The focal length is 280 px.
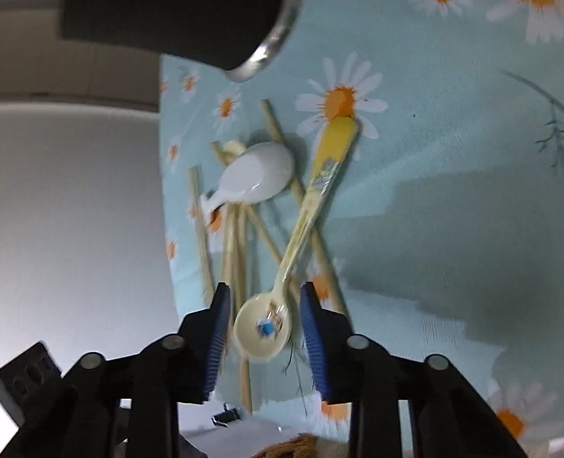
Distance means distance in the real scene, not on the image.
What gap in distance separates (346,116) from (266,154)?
5.0 cm

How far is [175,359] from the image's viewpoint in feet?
0.23

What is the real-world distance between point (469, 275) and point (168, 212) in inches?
13.66

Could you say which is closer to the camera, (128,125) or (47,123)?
(47,123)

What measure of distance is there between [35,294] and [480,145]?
1.49 meters

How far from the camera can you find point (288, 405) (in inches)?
6.42

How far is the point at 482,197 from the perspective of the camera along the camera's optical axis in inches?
3.24

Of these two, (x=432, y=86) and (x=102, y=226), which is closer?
(x=432, y=86)

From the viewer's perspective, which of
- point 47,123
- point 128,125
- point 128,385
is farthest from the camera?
point 128,125

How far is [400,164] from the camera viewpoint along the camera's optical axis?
0.360ft

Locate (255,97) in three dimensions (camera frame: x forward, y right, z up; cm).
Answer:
(19.3, -1.9, 10.1)

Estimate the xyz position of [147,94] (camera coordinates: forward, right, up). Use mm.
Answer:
(1389, -816, 831)

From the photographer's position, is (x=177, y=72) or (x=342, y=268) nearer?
(x=342, y=268)

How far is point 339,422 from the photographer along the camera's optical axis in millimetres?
129

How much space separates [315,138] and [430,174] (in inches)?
2.81

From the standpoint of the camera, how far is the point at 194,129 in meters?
0.28

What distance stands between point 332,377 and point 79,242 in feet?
4.75

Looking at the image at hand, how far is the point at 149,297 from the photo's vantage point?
4.143 feet

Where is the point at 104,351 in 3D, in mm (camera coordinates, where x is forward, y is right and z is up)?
(1014, -836, -598)

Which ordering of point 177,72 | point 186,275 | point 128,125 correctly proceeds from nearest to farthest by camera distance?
point 186,275 → point 177,72 → point 128,125

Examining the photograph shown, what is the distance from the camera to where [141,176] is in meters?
1.42

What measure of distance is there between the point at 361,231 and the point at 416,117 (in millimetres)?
59

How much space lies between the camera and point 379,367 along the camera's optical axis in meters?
0.07
